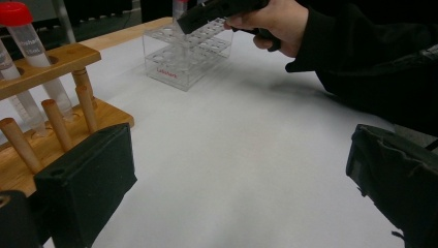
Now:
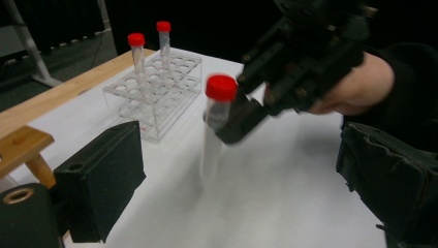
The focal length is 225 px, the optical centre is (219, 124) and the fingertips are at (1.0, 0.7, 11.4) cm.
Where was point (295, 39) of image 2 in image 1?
out of view
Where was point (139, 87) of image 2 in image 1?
[176, 35]
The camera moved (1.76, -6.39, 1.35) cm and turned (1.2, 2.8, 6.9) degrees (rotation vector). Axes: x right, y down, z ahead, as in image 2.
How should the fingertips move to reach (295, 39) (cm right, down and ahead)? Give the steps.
Match in image 1: out of view, so can't triangulate
Depth ≈ 18.2 cm
Right of the camera ≈ 6.3 cm
Down from the camera ≈ -6.9 cm
From the fingertips = (right, down, depth) − fingertips = (6.3, -6.9, 18.2) − (1.0, 0.7, 11.4) = (5.3, -7.6, 6.8) cm
Would the fingertips close on that exact spot? no
